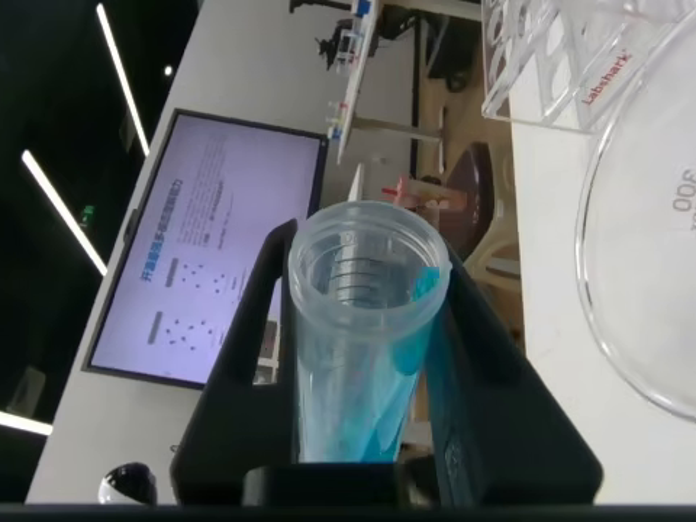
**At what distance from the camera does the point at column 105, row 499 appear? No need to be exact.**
1.6 meters

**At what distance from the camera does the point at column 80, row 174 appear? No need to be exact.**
4.1 meters

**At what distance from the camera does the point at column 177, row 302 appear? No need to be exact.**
2.8 meters

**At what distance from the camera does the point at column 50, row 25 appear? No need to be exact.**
3.7 meters

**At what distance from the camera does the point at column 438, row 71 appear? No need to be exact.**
2.8 meters

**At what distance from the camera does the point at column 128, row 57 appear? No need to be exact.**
4.4 meters

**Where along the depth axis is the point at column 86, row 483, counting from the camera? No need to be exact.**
2.4 meters

